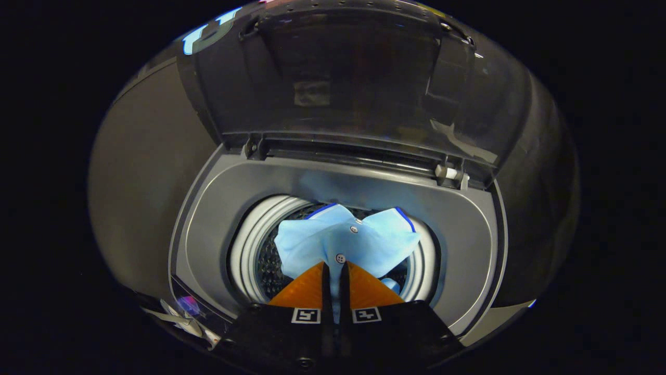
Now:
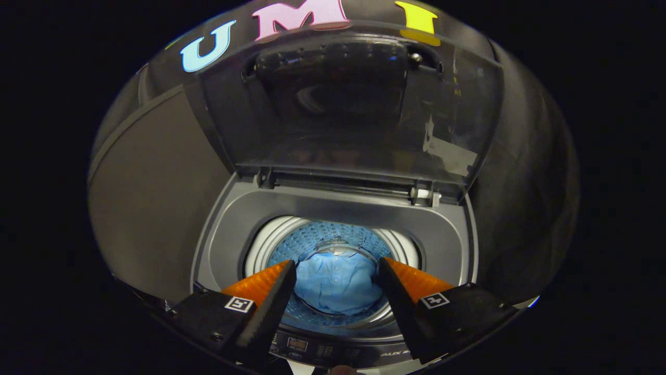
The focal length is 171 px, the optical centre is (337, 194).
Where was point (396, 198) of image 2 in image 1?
[418, 176]
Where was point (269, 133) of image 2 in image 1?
[263, 89]
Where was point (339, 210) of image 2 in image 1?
[346, 188]
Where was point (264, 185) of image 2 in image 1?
[253, 156]
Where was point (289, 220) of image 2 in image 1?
[283, 200]
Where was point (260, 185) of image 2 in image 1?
[249, 156]
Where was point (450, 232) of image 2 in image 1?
[479, 221]
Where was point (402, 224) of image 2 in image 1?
[423, 210]
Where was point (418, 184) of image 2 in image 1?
[445, 161]
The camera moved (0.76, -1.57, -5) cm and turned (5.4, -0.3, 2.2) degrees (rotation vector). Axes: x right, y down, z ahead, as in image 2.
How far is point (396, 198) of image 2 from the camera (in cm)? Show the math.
Match in image 1: (418, 176)
Lens distortion: too large to triangulate
Estimated depth ~ 21.2 cm
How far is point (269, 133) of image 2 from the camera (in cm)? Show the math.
Match in image 1: (263, 89)
Lens distortion: too large to triangulate
Estimated depth ~ 18.3 cm
